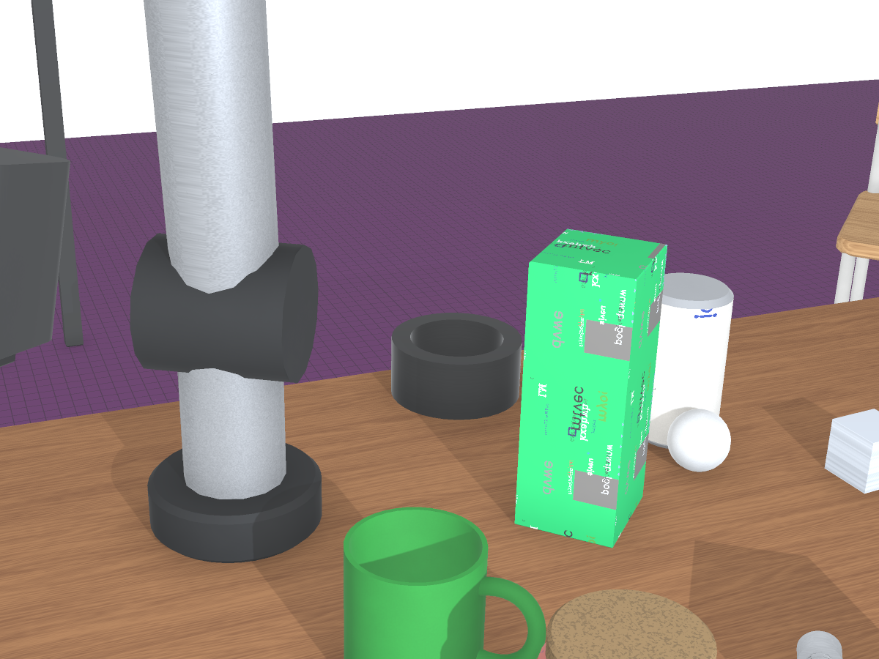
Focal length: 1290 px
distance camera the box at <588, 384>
812 millimeters
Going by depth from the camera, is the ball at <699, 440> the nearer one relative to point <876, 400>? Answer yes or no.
yes
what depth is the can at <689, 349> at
941 millimeters
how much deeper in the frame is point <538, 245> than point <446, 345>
2843 millimeters
